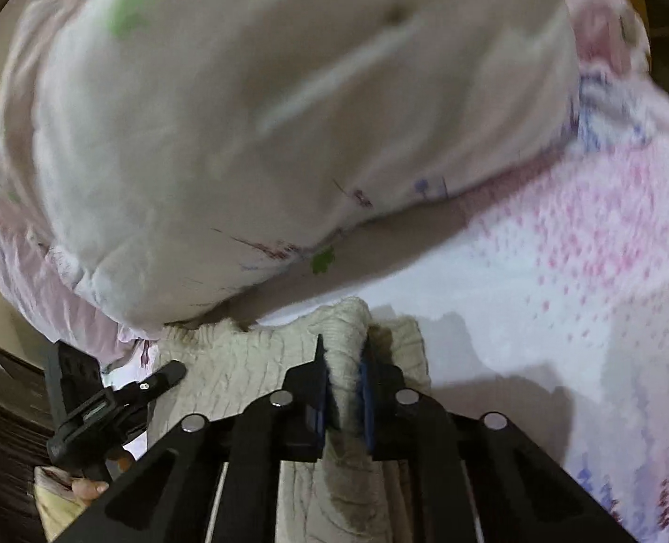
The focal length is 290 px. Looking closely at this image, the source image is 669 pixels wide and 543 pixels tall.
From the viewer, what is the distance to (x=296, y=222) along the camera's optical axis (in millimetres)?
146

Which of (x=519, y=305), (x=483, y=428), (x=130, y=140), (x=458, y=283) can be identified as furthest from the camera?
(x=458, y=283)

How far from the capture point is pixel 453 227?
17.2 centimetres

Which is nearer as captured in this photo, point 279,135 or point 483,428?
point 483,428

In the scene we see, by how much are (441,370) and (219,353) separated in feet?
0.558

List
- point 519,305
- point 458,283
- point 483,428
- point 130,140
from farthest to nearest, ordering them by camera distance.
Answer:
point 458,283
point 519,305
point 130,140
point 483,428

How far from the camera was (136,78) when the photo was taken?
0.068m

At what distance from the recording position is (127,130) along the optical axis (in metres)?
0.083

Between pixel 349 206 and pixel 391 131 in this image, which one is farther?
pixel 349 206

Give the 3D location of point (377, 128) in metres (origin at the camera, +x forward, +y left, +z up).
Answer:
(0.104, -0.017, 0.057)

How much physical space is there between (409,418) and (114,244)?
0.181 meters

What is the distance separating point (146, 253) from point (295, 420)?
0.436ft

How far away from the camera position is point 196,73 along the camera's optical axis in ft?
0.233

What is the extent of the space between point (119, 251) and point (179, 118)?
10.9 cm

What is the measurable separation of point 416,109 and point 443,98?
14mm

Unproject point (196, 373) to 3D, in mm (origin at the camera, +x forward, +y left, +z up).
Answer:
(213, 118, -86)

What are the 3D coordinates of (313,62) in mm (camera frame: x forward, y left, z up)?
(76, 7, 69)

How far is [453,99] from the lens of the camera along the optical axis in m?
0.097

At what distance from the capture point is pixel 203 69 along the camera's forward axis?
7.0 cm

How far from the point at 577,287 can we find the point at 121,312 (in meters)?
0.356

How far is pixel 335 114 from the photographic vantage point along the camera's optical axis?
0.094m

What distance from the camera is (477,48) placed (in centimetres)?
7.8

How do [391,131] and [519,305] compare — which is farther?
[519,305]
